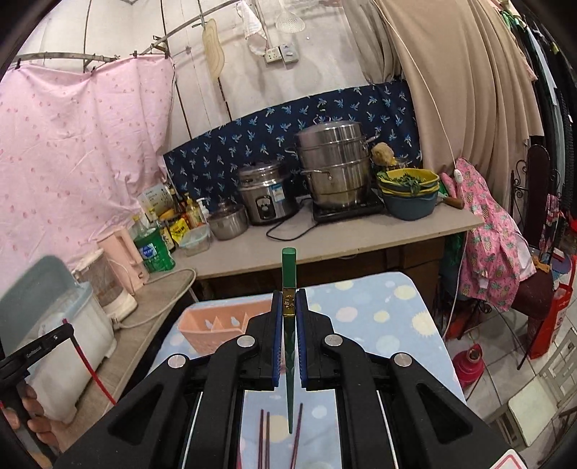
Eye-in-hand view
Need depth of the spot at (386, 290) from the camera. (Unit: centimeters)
49.9 centimeters

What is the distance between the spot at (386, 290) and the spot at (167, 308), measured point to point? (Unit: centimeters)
60.3 centimeters

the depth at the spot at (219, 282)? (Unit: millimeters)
870 millimeters

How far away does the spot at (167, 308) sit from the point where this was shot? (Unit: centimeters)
56.8 centimeters

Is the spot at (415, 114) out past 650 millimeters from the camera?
yes

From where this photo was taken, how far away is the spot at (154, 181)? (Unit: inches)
43.7 inches

